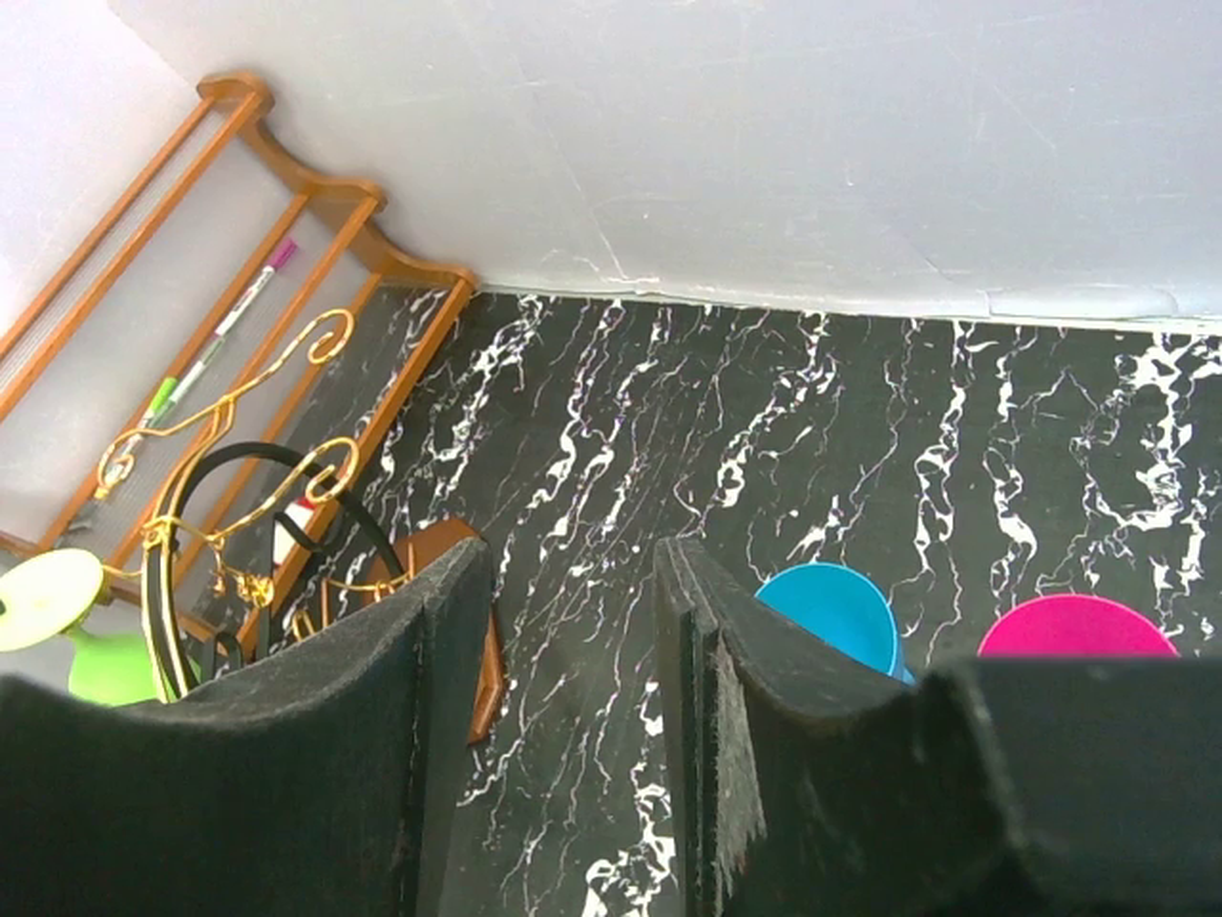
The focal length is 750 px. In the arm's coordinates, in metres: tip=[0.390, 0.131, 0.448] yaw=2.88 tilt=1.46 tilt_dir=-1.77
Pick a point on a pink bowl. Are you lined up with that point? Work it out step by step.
Pink bowl: pixel (1051, 625)
Going straight down, the gripper lands at: (870, 812)
Gap right in the picture: about 0.115 m
Gap up in the picture: about 0.056 m
Picture right, in the arm's axes = (cos(yaw), sin(yaw)) = (cos(2.88), sin(2.88)) = (-0.966, 0.259)
Picture up, in the arm's axes = (-sin(yaw), cos(yaw)) = (-0.259, -0.966)
Move = gap right * picture right + gap up * picture up = 0.115 * (-0.966, 0.259) + 0.056 * (-0.259, -0.966) = (-0.126, -0.024) m
New position = tip + move = (0.390, 0.131) + (-0.126, -0.024) = (0.264, 0.107) m
Length of the move = sqrt((-0.126)^2 + (-0.024)^2) = 0.128 m
Lined up (within 0.02 m)? 0.128 >= 0.02, so no
